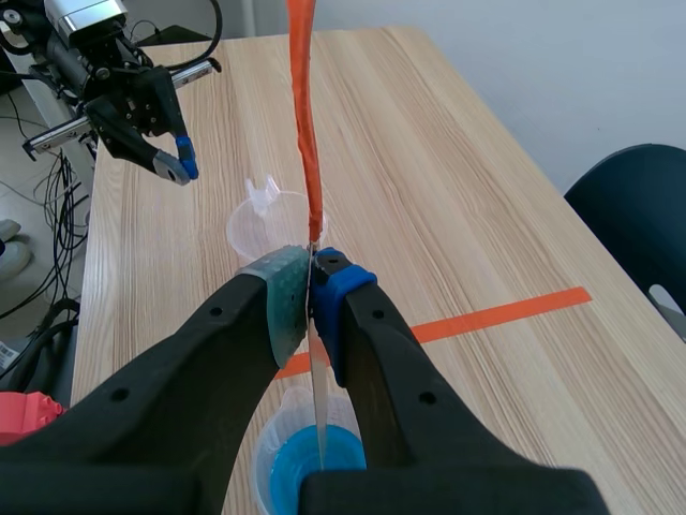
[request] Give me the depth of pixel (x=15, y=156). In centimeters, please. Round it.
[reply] 157 centimeters
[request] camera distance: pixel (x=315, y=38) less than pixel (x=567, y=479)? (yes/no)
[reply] No
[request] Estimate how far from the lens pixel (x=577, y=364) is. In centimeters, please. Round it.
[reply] 42 centimeters
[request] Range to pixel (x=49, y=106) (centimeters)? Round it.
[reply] 86 centimeters
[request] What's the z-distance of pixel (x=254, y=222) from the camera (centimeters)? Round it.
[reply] 42 centimeters
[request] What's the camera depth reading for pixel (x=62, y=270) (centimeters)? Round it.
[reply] 124 centimeters
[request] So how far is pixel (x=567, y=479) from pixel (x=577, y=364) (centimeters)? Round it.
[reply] 43 centimeters
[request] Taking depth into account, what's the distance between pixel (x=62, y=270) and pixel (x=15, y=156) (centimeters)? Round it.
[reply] 67 centimeters
